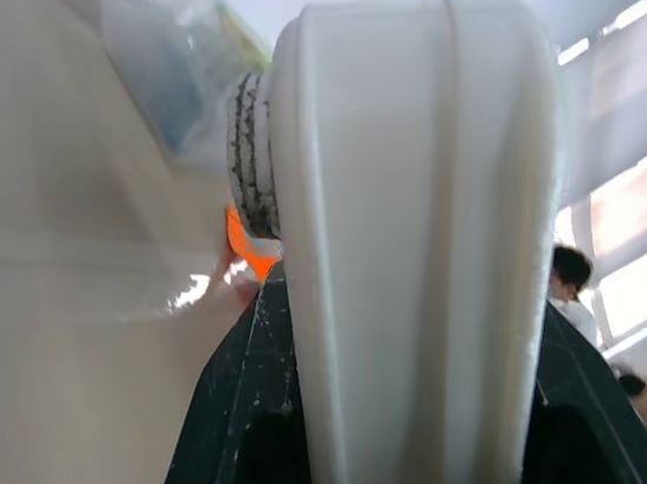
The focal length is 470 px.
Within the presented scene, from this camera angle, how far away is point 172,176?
46.2cm

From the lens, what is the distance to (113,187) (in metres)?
0.35

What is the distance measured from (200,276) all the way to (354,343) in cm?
35.6

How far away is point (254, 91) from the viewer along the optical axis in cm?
6.6

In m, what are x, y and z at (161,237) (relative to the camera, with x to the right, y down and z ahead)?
(-0.129, -0.004, 0.378)

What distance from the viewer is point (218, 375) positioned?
0.200ft

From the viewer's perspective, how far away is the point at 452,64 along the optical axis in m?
0.06

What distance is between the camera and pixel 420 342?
0.185ft

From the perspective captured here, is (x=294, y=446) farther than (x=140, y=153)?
No

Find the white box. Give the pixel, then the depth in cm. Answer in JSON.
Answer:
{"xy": [411, 246], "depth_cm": 5.7}

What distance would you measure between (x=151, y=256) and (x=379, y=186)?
1.048 feet

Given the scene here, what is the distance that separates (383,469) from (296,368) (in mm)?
17

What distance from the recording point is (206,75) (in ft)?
1.46

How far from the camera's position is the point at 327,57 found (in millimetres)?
58

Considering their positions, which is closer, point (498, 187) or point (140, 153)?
point (498, 187)

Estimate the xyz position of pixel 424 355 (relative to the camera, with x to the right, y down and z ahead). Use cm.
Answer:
(1.2, 1.4, 5.6)

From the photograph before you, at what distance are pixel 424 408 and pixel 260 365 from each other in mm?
22
